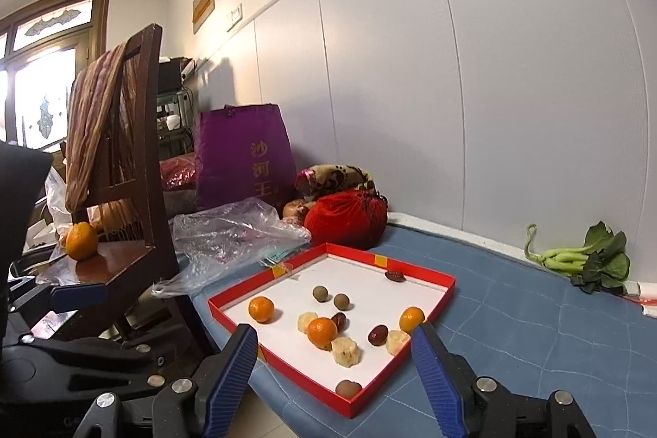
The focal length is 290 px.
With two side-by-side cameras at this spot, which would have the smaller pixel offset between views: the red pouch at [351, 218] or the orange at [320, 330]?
the red pouch
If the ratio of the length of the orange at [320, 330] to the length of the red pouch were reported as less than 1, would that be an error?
no
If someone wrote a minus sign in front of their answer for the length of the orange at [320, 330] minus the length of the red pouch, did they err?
no
